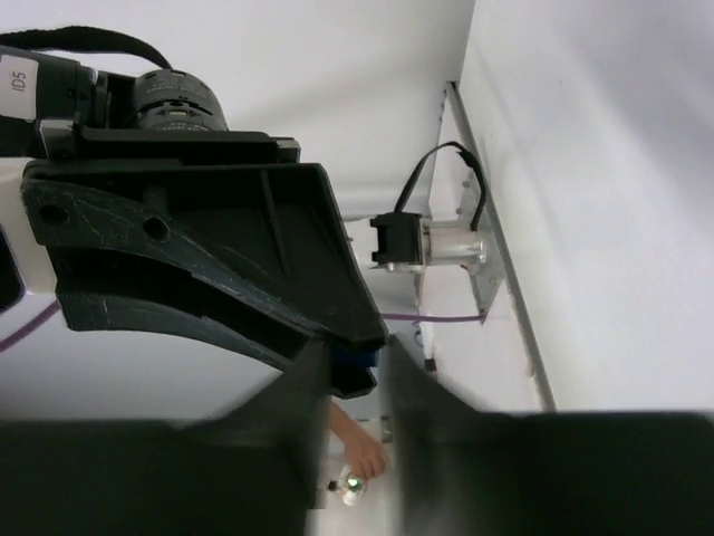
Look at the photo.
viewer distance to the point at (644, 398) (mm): 297
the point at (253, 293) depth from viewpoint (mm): 140
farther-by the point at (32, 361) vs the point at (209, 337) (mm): 1286
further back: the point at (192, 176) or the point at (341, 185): point at (341, 185)
